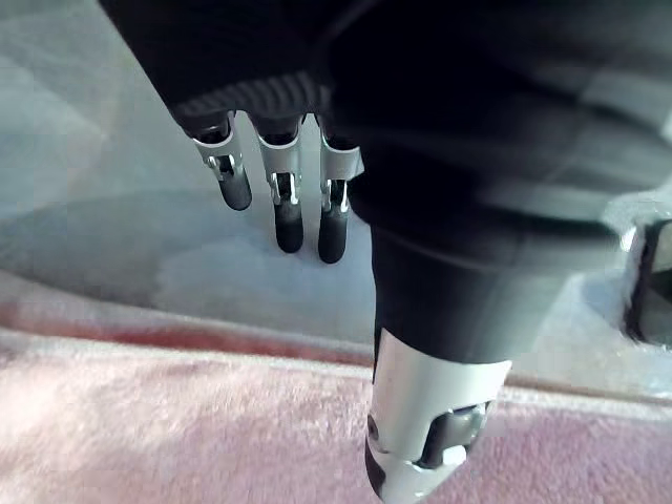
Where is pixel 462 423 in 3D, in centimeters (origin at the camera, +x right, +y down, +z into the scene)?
(2.6, 3.6, 7.0)

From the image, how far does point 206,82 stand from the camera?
0.070 metres

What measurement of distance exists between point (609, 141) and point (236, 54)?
0.207 ft

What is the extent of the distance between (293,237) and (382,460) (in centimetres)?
9.3

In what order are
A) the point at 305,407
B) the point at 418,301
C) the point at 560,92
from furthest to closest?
the point at 305,407 > the point at 418,301 > the point at 560,92

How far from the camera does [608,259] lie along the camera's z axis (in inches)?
1.99

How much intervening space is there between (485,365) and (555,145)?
0.136 ft

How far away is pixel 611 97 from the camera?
0.128 feet

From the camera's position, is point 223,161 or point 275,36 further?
point 223,161

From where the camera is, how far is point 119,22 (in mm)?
68

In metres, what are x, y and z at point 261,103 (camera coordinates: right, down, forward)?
(-0.019, -0.035, 0.072)

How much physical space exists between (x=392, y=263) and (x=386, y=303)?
0.010 m

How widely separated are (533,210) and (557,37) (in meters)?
0.021

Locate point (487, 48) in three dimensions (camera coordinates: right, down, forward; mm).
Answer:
(17, -25, 38)

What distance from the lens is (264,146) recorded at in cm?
12.0

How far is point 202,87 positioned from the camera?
7.1cm

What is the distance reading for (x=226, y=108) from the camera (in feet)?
0.258

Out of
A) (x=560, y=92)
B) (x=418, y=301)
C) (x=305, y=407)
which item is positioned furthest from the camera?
(x=305, y=407)

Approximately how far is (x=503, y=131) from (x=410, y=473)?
8.1cm

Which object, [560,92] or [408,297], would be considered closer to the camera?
[560,92]

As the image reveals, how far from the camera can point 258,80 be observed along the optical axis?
0.209 ft

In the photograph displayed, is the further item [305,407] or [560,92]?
[305,407]

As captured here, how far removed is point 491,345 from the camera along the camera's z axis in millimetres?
59
